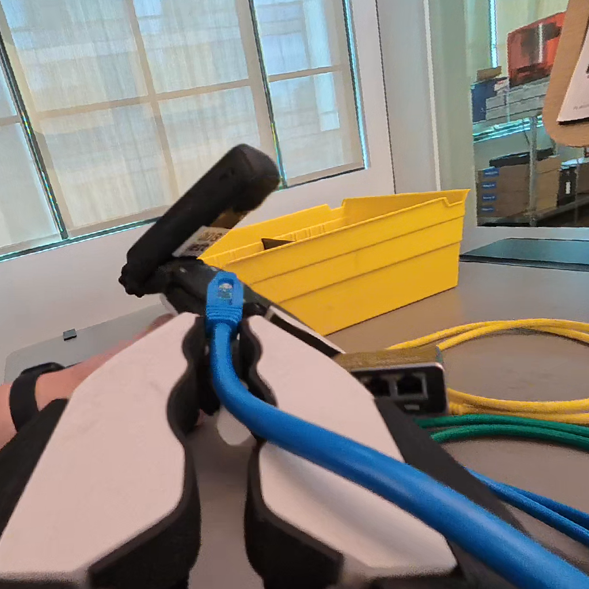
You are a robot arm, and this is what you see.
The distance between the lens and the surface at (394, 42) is 355 cm.
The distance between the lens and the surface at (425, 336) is 41 cm.
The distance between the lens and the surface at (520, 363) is 36 cm.
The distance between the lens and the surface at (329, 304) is 46 cm.
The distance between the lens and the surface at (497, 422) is 28 cm.
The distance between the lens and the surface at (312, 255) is 44 cm.
